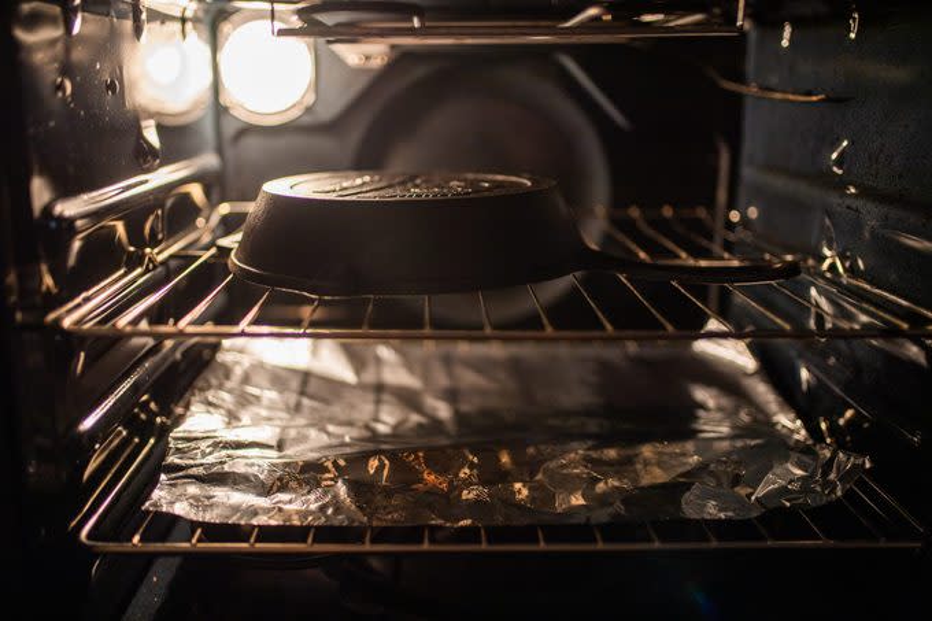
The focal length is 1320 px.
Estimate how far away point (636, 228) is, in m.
1.262
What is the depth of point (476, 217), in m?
0.905
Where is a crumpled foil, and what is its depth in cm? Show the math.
Position in the image: (491, 437)
Edge pixels: (173, 432), (864, 459)
Size in pixels = √((864 − 173)² + (459 − 432)²) = 692 px
True size ≈ 53.7 cm
Depth = focal length × true size ÷ size in pixels = 1320 × 53.7 ÷ 692 = 102.4 cm
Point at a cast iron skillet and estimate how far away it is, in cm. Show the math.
Position in the image: (435, 237)
Edge pixels: (246, 225), (796, 266)
Size in pixels = √((796 − 246)² + (266 − 225)²) = 552 px
True size ≈ 37.9 cm
Depth = focal length × true size ÷ size in pixels = 1320 × 37.9 ÷ 552 = 90.6 cm
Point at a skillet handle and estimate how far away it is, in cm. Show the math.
Position in the image: (695, 269)
Edge pixels: (583, 263), (799, 272)
Size in pixels = √((799 − 583)² + (272 − 263)²) = 216 px
True size ≈ 14.7 cm
Depth = focal length × true size ÷ size in pixels = 1320 × 14.7 ÷ 216 = 89.8 cm
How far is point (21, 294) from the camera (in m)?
0.773
